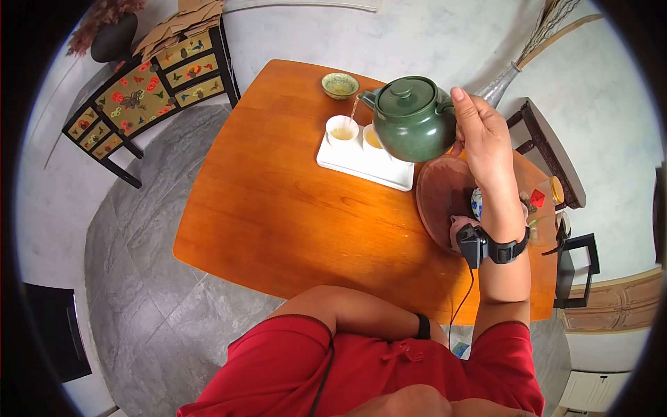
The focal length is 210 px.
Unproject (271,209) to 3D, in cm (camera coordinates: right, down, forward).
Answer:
(-13.3, -1.0, 38.2)

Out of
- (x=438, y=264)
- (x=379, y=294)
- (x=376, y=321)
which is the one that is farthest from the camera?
(x=438, y=264)

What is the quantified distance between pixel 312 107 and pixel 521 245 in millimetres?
498

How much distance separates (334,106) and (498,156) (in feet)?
1.355

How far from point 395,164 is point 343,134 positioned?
132 mm

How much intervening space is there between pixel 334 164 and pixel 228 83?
75.5cm

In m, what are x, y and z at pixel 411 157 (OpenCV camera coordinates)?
(0.087, -0.075, 0.257)

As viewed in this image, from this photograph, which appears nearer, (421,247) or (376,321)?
(376,321)

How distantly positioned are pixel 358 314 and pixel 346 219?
0.598 feet

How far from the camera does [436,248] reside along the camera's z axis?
430 millimetres

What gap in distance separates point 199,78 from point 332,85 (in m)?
0.635

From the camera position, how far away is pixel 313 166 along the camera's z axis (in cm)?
41.9

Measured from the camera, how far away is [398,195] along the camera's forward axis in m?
0.440

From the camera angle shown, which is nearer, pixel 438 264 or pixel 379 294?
pixel 379 294

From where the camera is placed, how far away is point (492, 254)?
0.237 metres

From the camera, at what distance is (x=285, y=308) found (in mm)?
265

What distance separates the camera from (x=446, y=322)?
396 mm

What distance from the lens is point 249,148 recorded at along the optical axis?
397 millimetres

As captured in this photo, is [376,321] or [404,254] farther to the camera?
[404,254]

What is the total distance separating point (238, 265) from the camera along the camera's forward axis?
338mm

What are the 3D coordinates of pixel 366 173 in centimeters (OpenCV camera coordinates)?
(4.8, -8.6, 43.3)

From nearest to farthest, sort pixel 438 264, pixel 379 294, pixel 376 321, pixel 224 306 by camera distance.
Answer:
pixel 376 321 → pixel 379 294 → pixel 438 264 → pixel 224 306

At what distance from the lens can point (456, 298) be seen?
0.410 m
